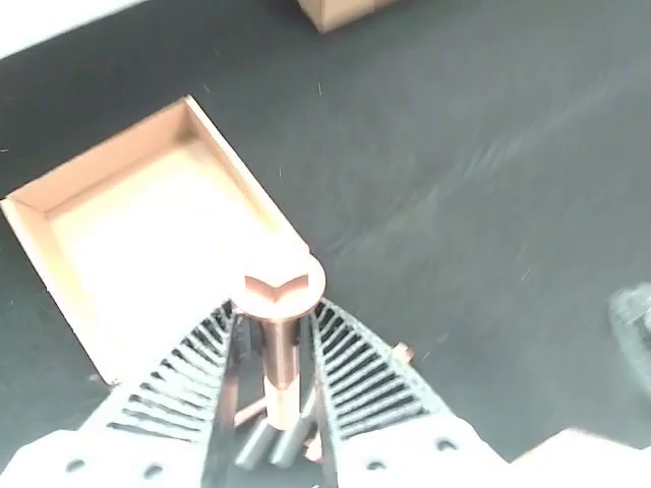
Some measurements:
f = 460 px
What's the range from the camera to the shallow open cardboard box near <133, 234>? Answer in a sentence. In this image, the depth of the shallow open cardboard box near <133, 234> is roughly 37.7 cm.
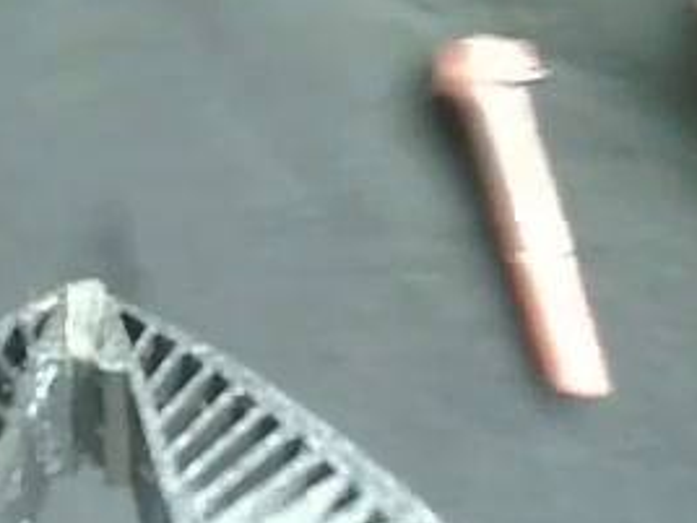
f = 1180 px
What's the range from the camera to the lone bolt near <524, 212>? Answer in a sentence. In this image, the depth of the lone bolt near <524, 212> is roughly 24.6 cm.
